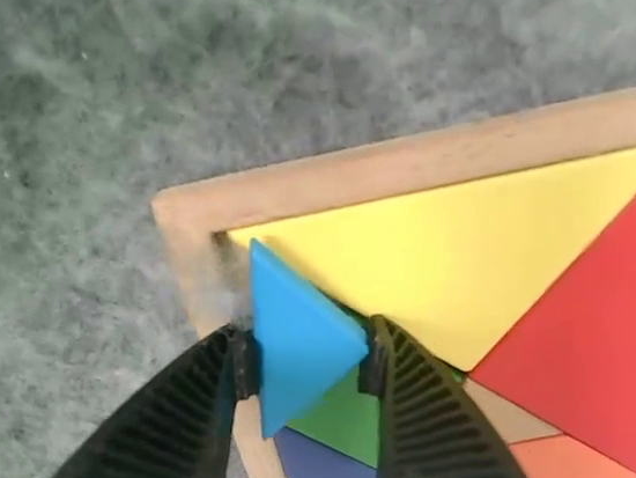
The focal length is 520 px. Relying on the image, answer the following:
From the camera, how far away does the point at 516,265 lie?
123 millimetres

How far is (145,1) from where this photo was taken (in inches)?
4.15

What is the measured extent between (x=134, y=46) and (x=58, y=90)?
19 mm

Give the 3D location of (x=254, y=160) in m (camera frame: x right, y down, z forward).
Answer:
(-0.014, -0.018, 0.120)

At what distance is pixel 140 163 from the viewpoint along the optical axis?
0.386ft

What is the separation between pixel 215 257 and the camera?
11.8 cm

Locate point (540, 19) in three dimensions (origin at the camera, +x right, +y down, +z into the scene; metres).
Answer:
(0.047, -0.046, 0.113)

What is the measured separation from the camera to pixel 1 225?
120 mm

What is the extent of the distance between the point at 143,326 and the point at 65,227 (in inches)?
1.25

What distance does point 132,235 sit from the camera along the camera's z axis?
124mm

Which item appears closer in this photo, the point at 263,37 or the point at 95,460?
the point at 95,460

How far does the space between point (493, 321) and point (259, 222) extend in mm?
62

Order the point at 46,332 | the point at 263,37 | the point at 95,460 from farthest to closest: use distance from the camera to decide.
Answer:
the point at 46,332 > the point at 263,37 > the point at 95,460

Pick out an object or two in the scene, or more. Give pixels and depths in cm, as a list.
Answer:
- red triangle (592, 357): 13.6 cm
- tray (397, 164): 11.2 cm
- large yellow triangle (479, 251): 12.1 cm
- blue triangle (294, 323): 11.1 cm

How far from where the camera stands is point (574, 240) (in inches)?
4.79

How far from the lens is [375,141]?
0.120 metres

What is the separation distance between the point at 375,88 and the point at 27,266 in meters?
0.092
